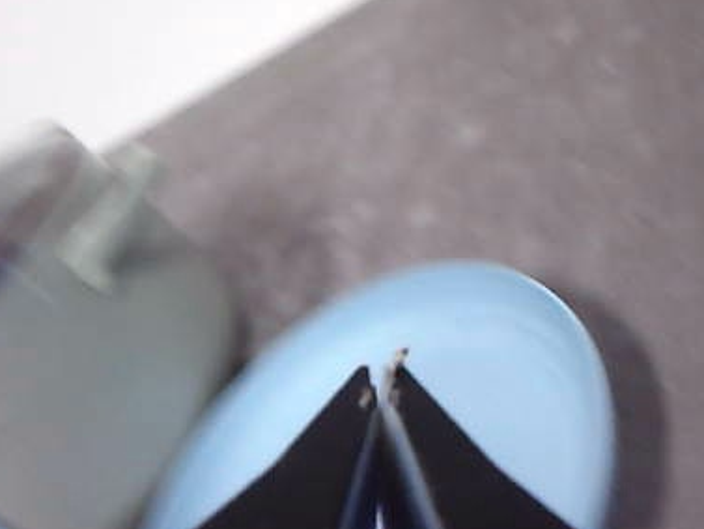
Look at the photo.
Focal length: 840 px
(1) how far away is the plate located at [497, 378] from the camera in this shot
Tell me briefly.
Solution: From the lens, the plate located at [497, 378] is about 0.317m away.
(2) Determine the additional camera distance of the spot at [465, 283] over the spot at [568, 513]. Tell me briefly.
Solution: How much farther the spot at [465, 283] is than the spot at [568, 513] from the camera: 0.087m.
(3) What's the depth of the spot at [417, 206] in this frame? Tell me briefly.
Solution: The spot at [417, 206] appears at a camera distance of 0.455m.
(4) How far back is the spot at [484, 36] relative to the spot at [309, 485], as seen by the camera? Tell me briefly.
Solution: The range offset of the spot at [484, 36] beyond the spot at [309, 485] is 0.467m.
